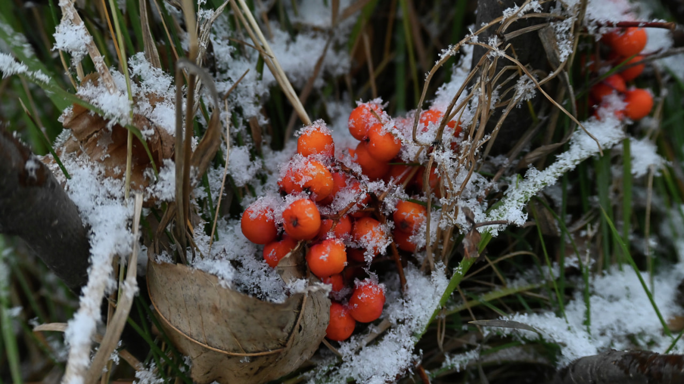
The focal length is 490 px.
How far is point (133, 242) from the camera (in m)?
0.130
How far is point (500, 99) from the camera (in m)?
0.146
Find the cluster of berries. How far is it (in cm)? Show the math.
Pixel: (346, 210)
Edge pixels: (327, 335), (378, 104)
Span in pixels = √((378 - 327)² + (335 - 104)²) = 237 px
True span ≈ 6.7 cm
Depth = focal length × true span / span in pixels = 490 × 6.7 / 237 = 13.9 cm
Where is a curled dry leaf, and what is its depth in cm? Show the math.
Pixel: (115, 141)
Edge pixels: (63, 124), (170, 158)
Span in pixels = √((170 - 63)² + (158 - 124)²) = 112 px
True span ≈ 3.2 cm
Depth = focal length × true span / span in pixels = 490 × 3.2 / 112 = 14.0 cm
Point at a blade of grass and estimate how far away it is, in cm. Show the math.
Pixel: (636, 272)
Edge pixels: (602, 206), (671, 336)
Span in pixels = √((671 - 602)² + (336 - 206)²) = 147 px
True span ≈ 4.5 cm
Depth = focal length × true span / span in pixels = 490 × 4.5 / 147 = 15.0 cm
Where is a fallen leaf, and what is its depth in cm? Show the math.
Pixel: (234, 326)
Edge pixels: (153, 304), (317, 347)
Span in pixels = √((317 - 153)² + (347 - 304)²) = 170 px
True span ≈ 4.5 cm
Depth = focal length × true span / span in pixels = 490 × 4.5 / 170 = 13.0 cm
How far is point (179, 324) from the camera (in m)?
0.134
